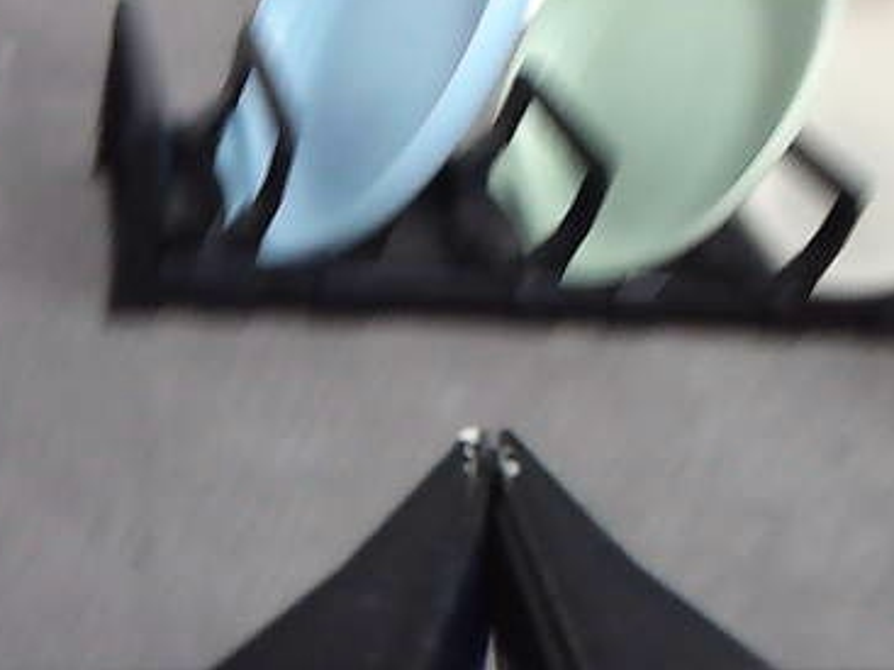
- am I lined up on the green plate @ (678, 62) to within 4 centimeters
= no
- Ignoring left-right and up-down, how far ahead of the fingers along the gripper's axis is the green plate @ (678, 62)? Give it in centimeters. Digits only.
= 38.4
